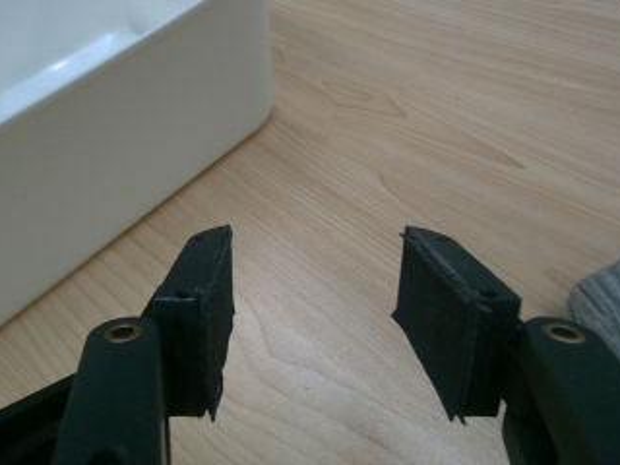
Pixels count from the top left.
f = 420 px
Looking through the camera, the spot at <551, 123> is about 248 millimetres away.
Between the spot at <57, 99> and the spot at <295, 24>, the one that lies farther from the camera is the spot at <295, 24>.
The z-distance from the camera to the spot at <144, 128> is 190 millimetres.
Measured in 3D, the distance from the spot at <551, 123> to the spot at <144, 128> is 222 millimetres.
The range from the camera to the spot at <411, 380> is 172 millimetres.
